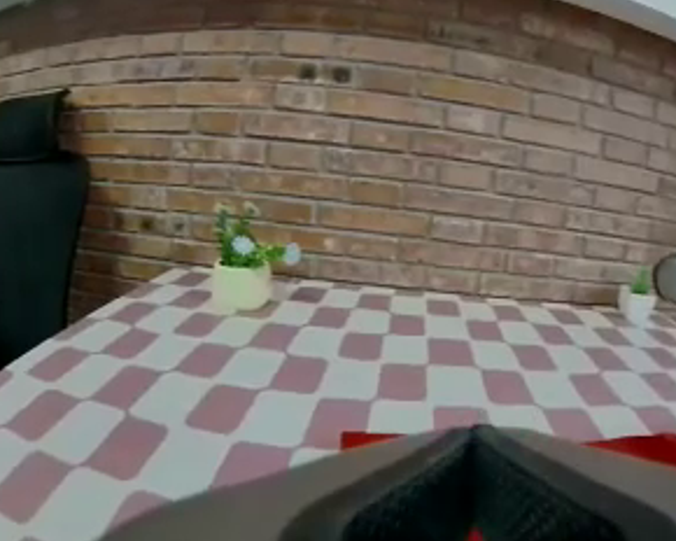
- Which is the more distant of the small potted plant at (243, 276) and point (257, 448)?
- the small potted plant at (243, 276)
